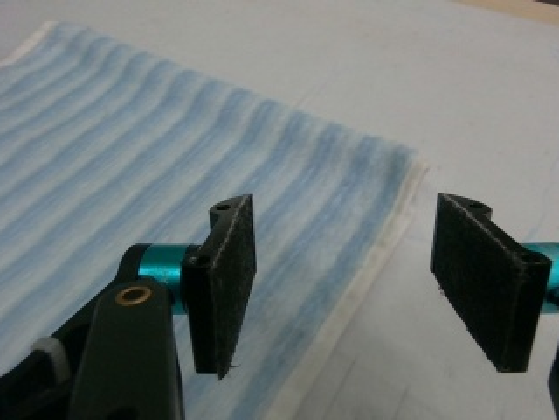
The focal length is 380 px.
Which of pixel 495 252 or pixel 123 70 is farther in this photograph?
pixel 123 70

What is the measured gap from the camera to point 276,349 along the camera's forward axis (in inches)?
5.45

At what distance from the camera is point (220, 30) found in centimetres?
26.7

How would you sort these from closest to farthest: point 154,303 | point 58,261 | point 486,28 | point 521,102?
point 154,303 → point 58,261 → point 521,102 → point 486,28

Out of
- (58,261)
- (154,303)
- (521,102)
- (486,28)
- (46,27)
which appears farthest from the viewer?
(46,27)

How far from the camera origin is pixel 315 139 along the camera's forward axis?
0.648 feet

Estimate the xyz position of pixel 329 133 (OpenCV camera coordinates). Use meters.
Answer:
(0.027, -0.040, 0.199)

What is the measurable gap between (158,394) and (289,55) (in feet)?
0.762

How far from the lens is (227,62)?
0.244 m

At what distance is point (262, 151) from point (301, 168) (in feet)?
0.077

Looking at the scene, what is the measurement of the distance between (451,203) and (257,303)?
8.5 cm

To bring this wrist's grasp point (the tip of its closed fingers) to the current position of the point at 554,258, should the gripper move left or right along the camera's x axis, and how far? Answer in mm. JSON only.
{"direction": "right", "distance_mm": 38}

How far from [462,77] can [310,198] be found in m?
0.125

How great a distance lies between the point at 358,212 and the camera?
0.169 meters

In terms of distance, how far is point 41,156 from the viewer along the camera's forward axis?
20.8cm

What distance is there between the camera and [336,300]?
0.147 m

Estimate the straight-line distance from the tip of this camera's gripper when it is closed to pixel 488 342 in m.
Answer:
0.050

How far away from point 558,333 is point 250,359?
109 mm

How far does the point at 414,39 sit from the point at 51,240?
0.238 metres

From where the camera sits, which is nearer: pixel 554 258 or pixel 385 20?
pixel 554 258

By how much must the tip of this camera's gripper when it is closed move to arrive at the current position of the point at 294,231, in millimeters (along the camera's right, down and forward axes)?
(-10, 3, 55)

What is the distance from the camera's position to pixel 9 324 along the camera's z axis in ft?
0.504

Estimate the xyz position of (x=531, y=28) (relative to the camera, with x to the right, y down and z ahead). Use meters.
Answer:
(0.168, -0.120, 0.239)

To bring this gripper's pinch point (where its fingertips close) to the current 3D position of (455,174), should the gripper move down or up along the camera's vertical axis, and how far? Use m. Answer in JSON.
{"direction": "up", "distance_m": 0.024}

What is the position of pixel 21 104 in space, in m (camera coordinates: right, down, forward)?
(-0.153, -0.063, 0.236)

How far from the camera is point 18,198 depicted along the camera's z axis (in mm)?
191
